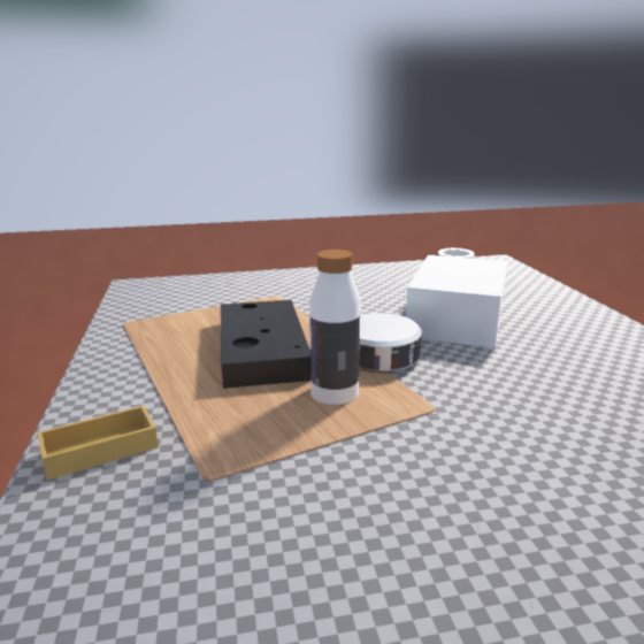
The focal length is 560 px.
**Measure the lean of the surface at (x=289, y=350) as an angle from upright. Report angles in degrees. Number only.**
89

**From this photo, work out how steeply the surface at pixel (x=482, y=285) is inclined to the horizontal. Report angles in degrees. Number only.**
0

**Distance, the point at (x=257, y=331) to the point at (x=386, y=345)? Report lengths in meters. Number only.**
0.142

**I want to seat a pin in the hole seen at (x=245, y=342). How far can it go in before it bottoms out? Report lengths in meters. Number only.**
0.006

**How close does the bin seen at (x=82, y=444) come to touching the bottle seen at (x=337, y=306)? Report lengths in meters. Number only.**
0.144

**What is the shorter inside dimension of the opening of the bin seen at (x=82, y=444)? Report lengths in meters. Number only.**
0.035

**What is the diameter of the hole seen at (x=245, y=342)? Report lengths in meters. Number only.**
0.028

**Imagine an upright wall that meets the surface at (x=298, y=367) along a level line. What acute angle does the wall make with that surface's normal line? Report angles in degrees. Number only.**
90

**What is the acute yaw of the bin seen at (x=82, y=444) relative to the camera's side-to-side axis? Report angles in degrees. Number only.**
30

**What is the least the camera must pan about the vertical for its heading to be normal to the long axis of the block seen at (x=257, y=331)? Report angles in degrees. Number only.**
80

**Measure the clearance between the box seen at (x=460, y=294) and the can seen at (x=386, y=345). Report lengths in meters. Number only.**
0.022

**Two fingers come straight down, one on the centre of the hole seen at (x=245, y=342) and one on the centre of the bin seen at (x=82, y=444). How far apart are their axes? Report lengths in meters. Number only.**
0.176

